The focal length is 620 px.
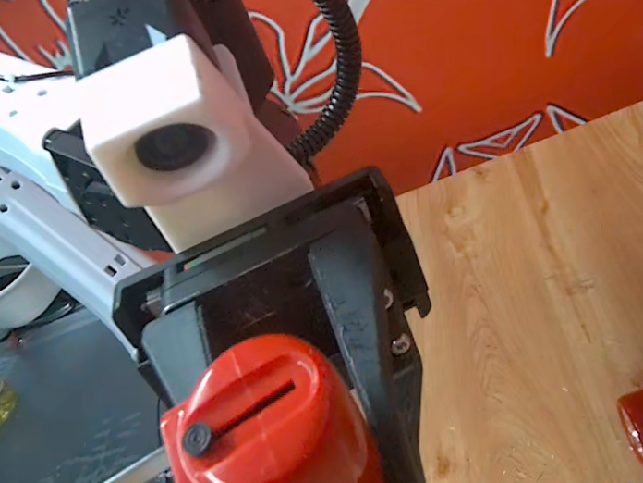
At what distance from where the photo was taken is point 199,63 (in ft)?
0.482

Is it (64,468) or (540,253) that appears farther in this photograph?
(64,468)

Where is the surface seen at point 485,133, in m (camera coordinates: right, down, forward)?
(0.208, -0.128, 0.757)

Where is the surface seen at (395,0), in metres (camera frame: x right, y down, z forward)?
(0.085, -0.251, 0.670)

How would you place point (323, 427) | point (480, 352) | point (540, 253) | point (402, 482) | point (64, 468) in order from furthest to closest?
point (64, 468) → point (540, 253) → point (480, 352) → point (402, 482) → point (323, 427)

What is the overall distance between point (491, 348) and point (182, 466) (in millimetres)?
449

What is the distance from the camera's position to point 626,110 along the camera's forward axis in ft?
2.212

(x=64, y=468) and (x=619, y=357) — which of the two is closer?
(x=619, y=357)

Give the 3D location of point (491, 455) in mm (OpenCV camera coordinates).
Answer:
(132, 150, 474)

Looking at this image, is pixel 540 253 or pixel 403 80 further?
pixel 403 80

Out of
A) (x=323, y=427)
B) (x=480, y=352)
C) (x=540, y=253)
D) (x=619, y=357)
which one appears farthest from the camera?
(x=540, y=253)

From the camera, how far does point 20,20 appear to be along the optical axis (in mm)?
701

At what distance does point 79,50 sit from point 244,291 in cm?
8.1

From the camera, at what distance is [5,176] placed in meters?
0.462

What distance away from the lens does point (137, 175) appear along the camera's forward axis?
0.151 m

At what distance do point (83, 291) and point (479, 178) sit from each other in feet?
1.449

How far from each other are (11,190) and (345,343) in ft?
1.211

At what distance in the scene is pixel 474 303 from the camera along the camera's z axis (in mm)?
586

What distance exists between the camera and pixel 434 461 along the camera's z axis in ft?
1.626

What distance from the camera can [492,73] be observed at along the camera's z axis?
0.712 meters

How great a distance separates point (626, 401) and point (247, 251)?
0.320 metres

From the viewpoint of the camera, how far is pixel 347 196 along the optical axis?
8.50 inches

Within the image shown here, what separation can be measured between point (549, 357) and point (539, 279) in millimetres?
83
